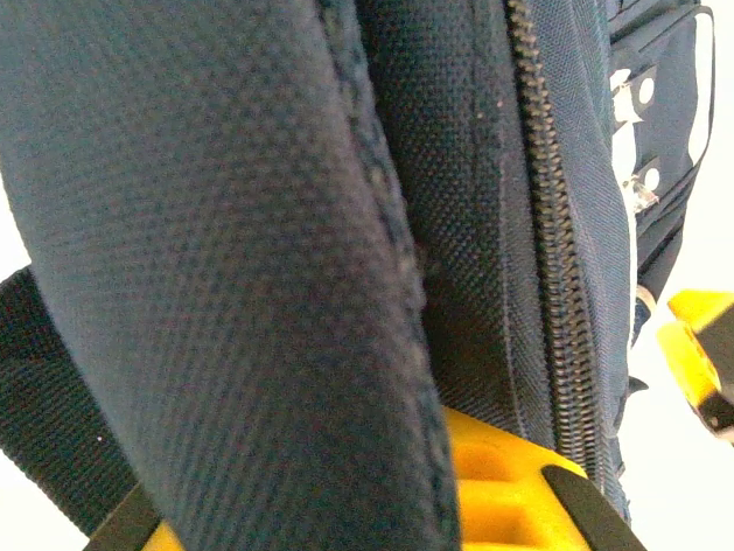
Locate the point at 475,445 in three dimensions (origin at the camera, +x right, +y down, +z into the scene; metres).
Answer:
(0.016, 0.026, 0.069)

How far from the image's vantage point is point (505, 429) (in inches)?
3.27

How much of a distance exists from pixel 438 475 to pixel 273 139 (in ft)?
0.127

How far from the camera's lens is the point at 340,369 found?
0.153 feet

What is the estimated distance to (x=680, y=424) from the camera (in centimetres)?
53.8

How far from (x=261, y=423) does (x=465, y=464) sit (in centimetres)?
3.3

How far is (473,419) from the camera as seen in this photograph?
7.8 cm

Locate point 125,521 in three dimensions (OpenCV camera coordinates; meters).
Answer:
(-0.027, 0.027, 0.051)

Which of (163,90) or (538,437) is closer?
(163,90)

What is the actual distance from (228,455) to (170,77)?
0.039 metres

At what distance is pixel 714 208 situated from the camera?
488 mm

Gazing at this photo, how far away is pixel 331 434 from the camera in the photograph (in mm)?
46

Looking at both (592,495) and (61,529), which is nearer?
(592,495)

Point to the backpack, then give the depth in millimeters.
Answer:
(229, 228), 46 millimeters

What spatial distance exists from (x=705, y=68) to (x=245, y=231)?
0.525m

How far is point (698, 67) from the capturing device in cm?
40.9

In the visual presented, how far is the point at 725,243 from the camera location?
52.2 centimetres

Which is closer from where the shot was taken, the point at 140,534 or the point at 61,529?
the point at 140,534
